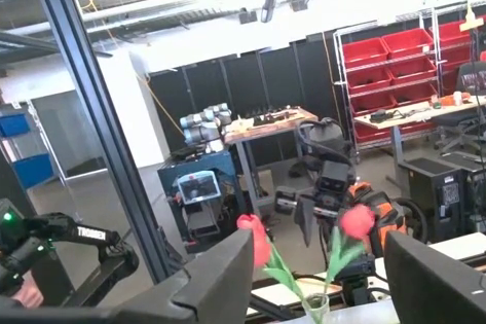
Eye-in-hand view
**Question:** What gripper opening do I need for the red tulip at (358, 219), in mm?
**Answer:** around 52mm

